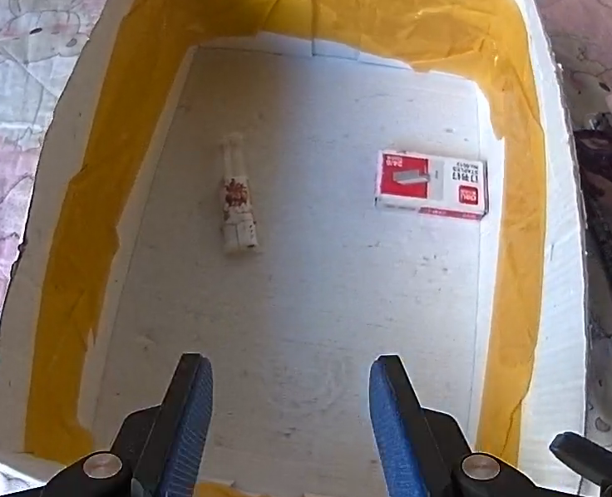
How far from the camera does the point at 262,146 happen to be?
1.100 ft

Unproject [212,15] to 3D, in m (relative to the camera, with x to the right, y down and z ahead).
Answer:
(-0.065, -0.164, 0.330)

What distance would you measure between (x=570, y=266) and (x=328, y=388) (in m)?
0.15

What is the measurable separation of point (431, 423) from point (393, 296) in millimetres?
210

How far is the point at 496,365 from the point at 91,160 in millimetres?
236

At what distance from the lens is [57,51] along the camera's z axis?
370 millimetres

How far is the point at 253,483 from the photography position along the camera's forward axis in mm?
262

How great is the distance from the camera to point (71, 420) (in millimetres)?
239

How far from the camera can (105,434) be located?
0.874ft

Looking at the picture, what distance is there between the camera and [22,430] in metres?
0.19

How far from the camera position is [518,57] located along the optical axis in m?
0.27

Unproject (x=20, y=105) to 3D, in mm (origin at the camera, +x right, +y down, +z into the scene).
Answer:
(-225, -112, 350)

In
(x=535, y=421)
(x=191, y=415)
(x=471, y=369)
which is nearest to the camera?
(x=191, y=415)

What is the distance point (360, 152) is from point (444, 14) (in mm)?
109

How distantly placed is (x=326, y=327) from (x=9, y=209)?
0.23 m

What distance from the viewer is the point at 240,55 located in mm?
362

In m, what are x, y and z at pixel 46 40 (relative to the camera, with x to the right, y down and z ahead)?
(-0.222, -0.179, 0.375)

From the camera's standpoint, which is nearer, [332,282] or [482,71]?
[332,282]

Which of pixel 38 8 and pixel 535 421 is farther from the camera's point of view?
pixel 38 8

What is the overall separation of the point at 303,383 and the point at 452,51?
242 mm

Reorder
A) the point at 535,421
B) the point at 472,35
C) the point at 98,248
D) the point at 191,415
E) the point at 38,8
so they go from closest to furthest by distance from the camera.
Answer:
the point at 191,415 < the point at 535,421 < the point at 98,248 < the point at 472,35 < the point at 38,8

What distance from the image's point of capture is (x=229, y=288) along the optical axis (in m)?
0.30
